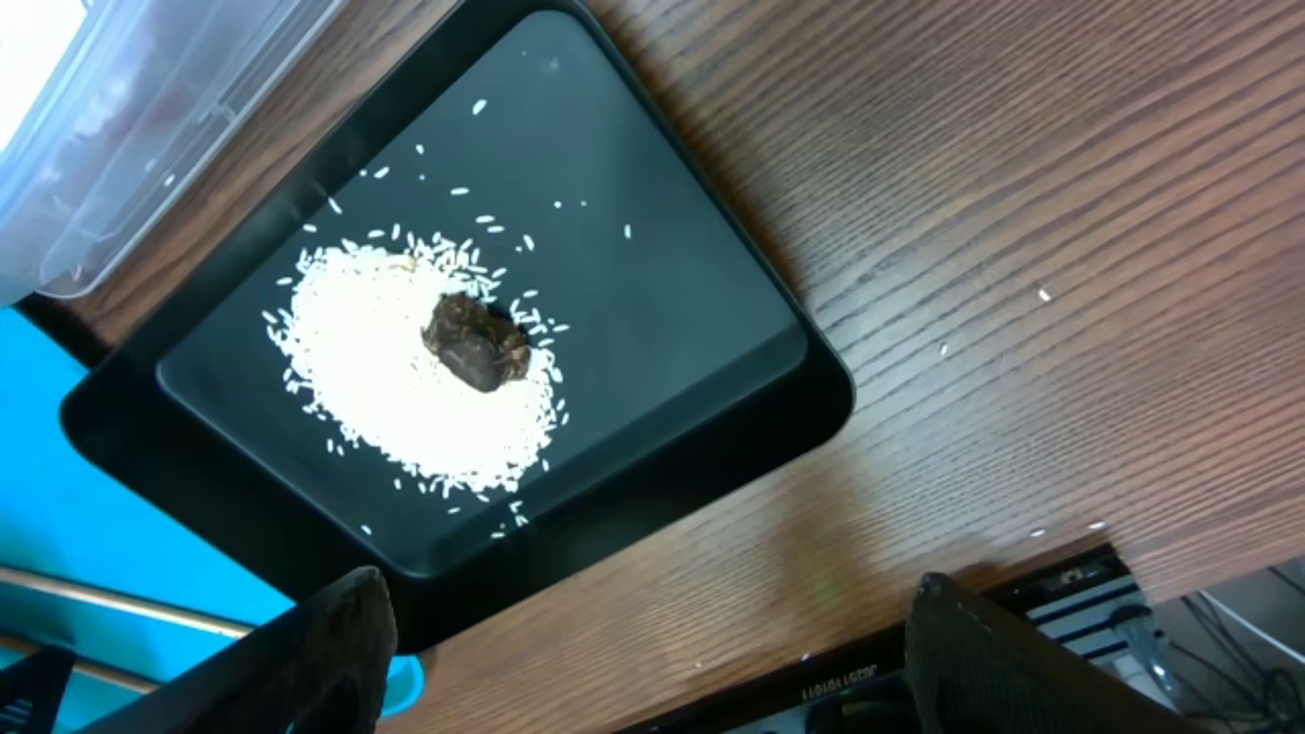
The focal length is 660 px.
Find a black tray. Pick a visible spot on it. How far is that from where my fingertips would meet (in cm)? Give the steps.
Where the fingertips would meet: pixel (645, 607), depth ≈ 9.5 cm
Black tray: pixel (704, 390), depth ≈ 28.6 cm
Forward = object depth − fingertip depth = 28.6 − 9.5 = 19.1 cm
Right of the fingertips ≈ 2.5 cm
Down from the fingertips ≈ -2.4 cm
Distance = √(forward² + right² + down²) = √(19.1² + 2.5² + (-2.4)²) = 19.4 cm
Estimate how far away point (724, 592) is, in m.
0.354
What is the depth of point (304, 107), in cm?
23.3
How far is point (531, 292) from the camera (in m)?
0.264
